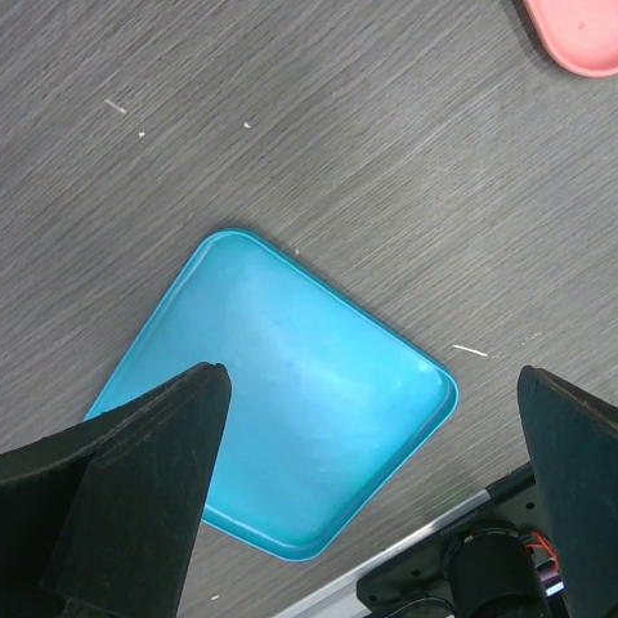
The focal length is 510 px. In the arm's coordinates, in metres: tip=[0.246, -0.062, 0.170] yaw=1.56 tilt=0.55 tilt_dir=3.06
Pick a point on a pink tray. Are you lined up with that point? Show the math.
Pink tray: at (595, 37)
Where the gripper would land: (361, 257)
Error right in the image ≈ 0.122 m
Error up in the image ≈ 0.118 m
Image right, in the arm's axes = (cos(yaw), sin(yaw)) = (cos(1.56), sin(1.56)) = (0.011, 1.000)
Image up, in the arm's axes = (-sin(yaw), cos(yaw)) = (-1.000, 0.011)
Move = error right · image right + error up · image up = 0.122 · (0.011, 1.000) + 0.118 · (-1.000, 0.011) = (-0.117, 0.123) m
Goal = tip + move = (0.246, -0.062) + (-0.117, 0.123) = (0.129, 0.061) m
Length of the move = √((-0.117)² + 0.123²) = 0.170 m
Lined up (within 0.02 m)? 0.170 ≥ 0.02, so no
